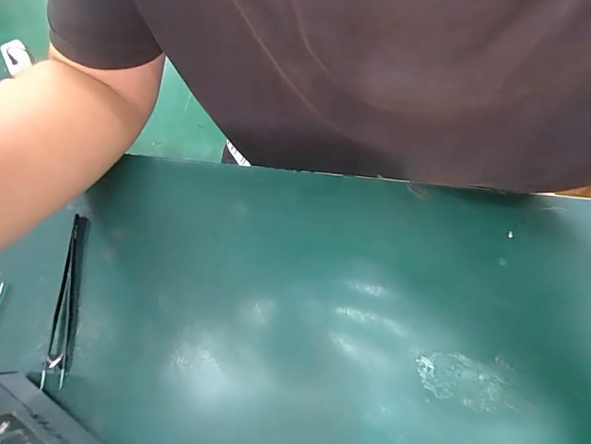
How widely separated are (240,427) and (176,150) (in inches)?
39.72

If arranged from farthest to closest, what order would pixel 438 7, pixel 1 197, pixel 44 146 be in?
pixel 44 146, pixel 1 197, pixel 438 7

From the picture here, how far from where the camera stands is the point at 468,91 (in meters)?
0.214

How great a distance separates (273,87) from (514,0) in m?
0.186

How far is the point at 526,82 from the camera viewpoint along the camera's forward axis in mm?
188

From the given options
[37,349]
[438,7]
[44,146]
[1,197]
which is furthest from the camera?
[37,349]

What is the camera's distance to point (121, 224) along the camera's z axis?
0.309 metres

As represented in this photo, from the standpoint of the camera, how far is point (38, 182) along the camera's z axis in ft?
0.759

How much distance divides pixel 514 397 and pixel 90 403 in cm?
30.5

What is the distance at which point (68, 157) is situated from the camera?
256mm

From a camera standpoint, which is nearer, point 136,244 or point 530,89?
point 530,89

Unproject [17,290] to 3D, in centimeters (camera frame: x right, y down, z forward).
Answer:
(-22.6, 5.5, 28.7)

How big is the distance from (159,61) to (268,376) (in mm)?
295

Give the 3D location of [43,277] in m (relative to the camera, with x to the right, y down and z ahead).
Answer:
(-0.208, 0.046, 0.292)

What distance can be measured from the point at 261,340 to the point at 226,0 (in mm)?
253

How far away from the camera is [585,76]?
0.167 metres

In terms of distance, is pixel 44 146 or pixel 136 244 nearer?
pixel 44 146

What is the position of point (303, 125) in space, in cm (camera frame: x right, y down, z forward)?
(0.8, -9.2, 33.7)

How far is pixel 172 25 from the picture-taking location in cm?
27.0

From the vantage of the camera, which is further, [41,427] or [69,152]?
[69,152]

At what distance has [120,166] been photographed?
32.1 centimetres

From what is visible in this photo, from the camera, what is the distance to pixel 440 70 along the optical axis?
210 millimetres

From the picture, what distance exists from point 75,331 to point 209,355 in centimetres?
10.8
